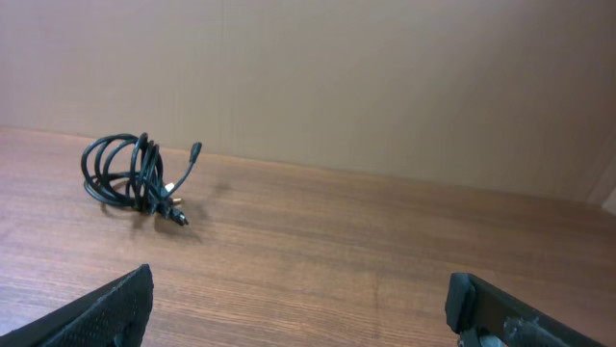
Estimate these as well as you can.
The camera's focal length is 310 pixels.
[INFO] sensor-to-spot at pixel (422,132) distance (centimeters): 59.3
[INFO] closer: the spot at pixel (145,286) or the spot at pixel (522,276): spot at pixel (145,286)
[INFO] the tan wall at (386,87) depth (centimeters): 56.5
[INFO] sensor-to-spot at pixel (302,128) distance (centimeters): 61.1
